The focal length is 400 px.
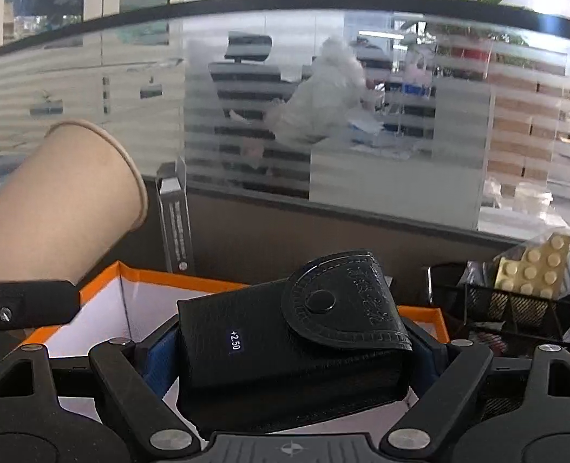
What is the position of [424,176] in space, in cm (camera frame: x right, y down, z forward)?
(13.0, -5.1, 36.0)

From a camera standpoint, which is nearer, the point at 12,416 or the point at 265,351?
the point at 12,416

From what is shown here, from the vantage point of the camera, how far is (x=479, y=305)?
12.82 inches

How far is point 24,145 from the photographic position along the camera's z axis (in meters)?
0.593

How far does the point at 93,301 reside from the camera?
31.1 centimetres

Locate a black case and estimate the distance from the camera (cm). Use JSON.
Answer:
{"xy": [299, 338], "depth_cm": 10.6}

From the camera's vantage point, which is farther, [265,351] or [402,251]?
[402,251]

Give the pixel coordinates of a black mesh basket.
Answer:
[542, 305]

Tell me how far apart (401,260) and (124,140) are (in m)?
0.371

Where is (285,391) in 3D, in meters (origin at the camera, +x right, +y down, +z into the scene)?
(0.000, 0.042, 0.101)

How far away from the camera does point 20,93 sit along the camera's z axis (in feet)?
1.817

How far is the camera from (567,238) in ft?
1.014

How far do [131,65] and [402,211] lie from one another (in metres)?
0.360

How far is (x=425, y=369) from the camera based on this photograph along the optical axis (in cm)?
9.7

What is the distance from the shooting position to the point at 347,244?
16.08 inches

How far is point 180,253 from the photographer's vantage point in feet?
1.389

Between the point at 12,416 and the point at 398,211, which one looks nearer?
the point at 12,416

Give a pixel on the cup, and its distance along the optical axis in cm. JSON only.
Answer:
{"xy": [50, 208], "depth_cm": 15.3}

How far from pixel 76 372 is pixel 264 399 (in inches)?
1.93

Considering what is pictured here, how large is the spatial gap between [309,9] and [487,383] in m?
0.360
